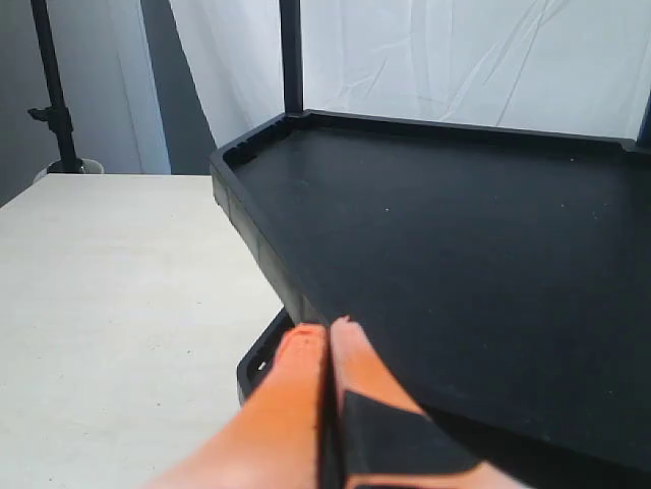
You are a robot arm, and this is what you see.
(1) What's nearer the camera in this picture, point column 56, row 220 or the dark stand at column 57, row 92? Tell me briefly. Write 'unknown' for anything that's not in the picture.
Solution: I'd say point column 56, row 220.
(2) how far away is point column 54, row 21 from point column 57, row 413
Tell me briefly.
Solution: My estimate is 81.4 cm.
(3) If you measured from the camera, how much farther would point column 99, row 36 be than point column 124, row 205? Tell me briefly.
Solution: It's 26.6 cm farther away.
